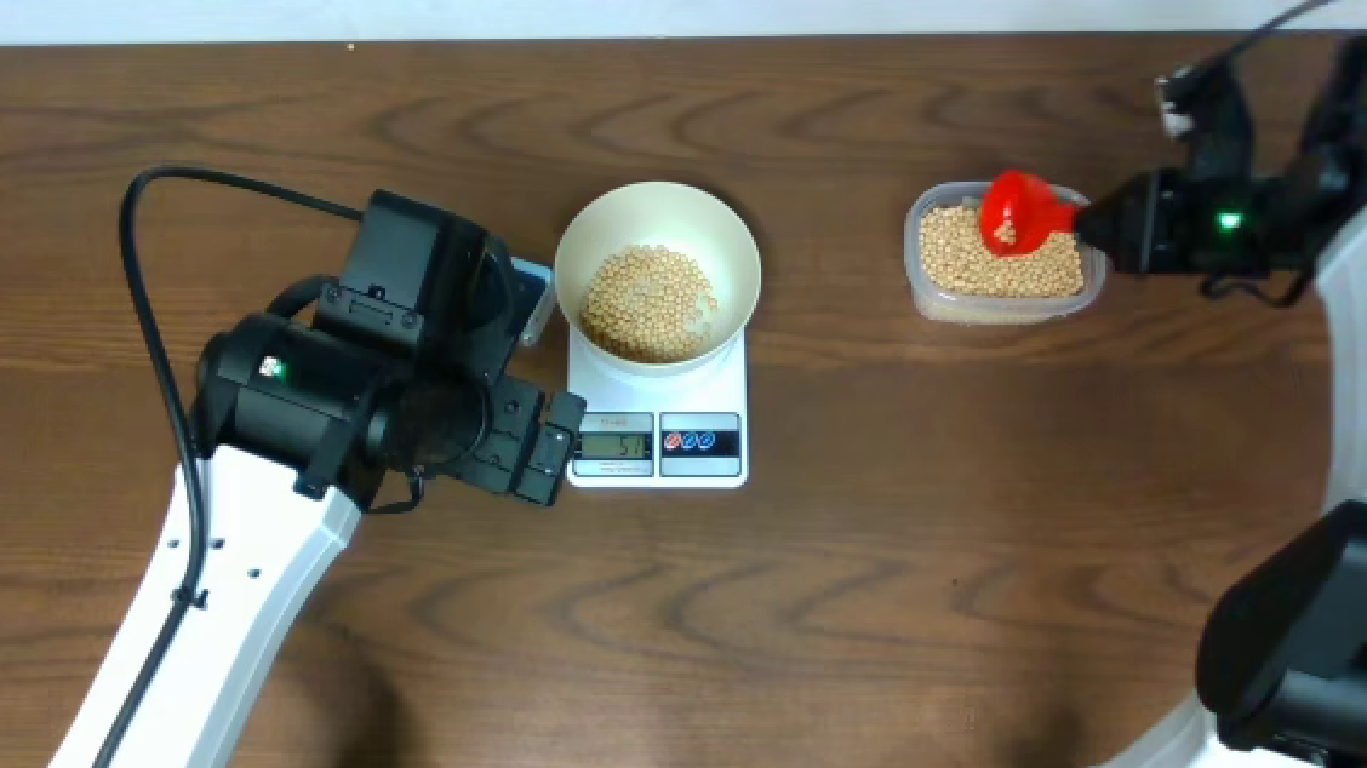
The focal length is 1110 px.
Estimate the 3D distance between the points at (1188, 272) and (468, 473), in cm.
47.8
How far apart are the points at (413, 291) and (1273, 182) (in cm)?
51.2
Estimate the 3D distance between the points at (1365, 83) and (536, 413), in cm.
48.3
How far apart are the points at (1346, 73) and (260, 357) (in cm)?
60.3
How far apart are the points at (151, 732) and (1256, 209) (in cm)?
65.7
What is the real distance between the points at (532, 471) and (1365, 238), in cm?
42.8
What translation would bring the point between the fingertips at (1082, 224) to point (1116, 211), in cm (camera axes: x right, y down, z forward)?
1.1, -0.3, -2.9
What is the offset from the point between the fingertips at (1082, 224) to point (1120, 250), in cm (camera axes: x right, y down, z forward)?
-1.4, 3.4, -8.7
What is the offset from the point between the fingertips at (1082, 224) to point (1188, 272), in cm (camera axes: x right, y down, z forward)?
3.0, 4.8, -8.7
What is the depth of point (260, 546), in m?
0.422
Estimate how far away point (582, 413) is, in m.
0.623
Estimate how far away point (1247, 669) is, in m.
0.481
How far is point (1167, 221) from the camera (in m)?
0.694
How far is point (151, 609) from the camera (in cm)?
41.6
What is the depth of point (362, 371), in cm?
44.2
